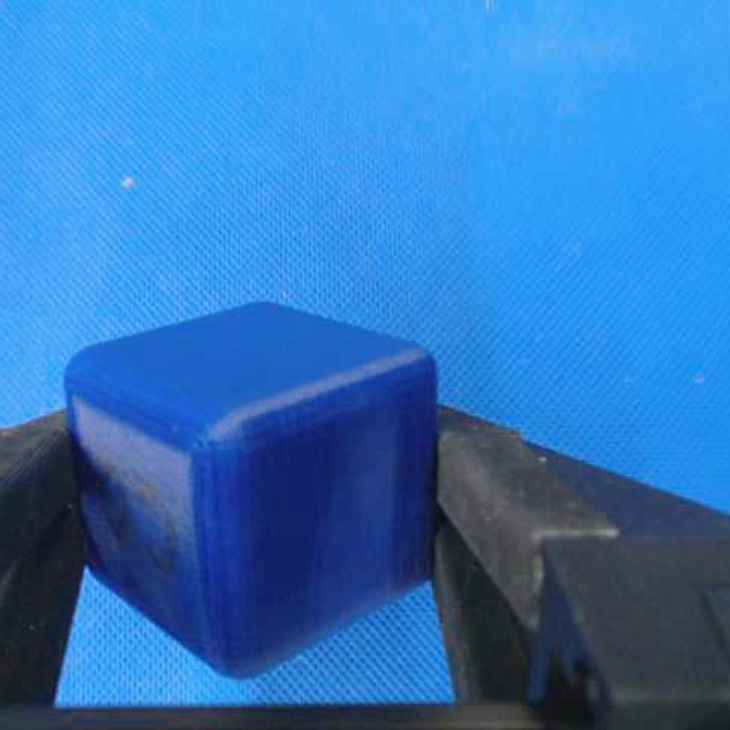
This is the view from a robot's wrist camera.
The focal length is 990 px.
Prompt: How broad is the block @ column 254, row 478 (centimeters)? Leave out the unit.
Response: 4.9

